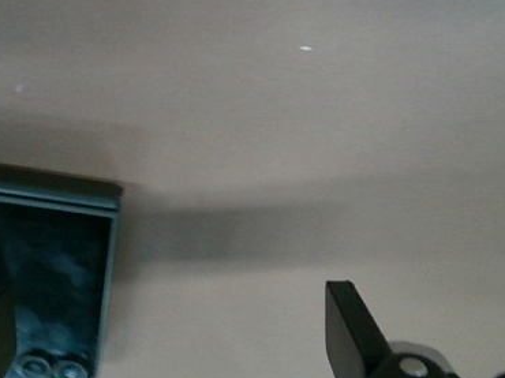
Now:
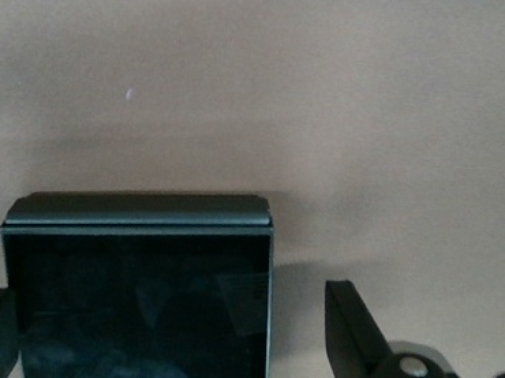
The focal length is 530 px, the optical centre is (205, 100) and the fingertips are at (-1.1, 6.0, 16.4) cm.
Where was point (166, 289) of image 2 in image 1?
[27, 248]
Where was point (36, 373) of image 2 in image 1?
out of view
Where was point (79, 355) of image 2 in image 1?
out of view
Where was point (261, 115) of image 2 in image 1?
[124, 120]
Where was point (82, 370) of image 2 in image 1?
out of view
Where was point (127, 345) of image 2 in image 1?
out of view
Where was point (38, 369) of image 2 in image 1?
out of view
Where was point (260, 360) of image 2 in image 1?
[97, 314]
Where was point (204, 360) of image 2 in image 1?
[53, 308]
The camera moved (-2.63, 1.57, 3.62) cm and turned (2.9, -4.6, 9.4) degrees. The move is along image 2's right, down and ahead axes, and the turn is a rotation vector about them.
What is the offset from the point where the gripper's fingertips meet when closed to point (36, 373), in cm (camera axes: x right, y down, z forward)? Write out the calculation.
Match in image 1: out of view, so can't triangulate
Estimated depth ≈ 14.7 cm
Right of the camera = (x - centre x) * depth / focal length = (36 - 205) * 14.7 / 530 = -4.7 cm
Down from the camera = (y - centre y) * depth / focal length = (373 - 100) * 14.7 / 530 = 7.6 cm
Offset = (right, down, depth) - fingertips = (-4.7, 7.6, 14.7) - (-1.1, 6.0, 16.4) = (-3.6, 1.6, -1.7) cm
Would the fingertips close on that exact spot? maybe
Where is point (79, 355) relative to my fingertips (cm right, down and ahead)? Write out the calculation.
Match in image 1: out of view, so can't triangulate
Estimated depth ≈ 14.6 cm
Right of the camera = (x - centre x) * depth / focal length = (79 - 205) * 14.6 / 530 = -3.5 cm
Down from the camera = (y - centre y) * depth / focal length = (355 - 100) * 14.6 / 530 = 7.0 cm
Offset = (right, down, depth) - fingertips = (-3.5, 7.0, 14.6) - (-1.1, 6.0, 16.4) = (-2.4, 1.0, -1.8) cm
Would the fingertips close on that exact spot? maybe
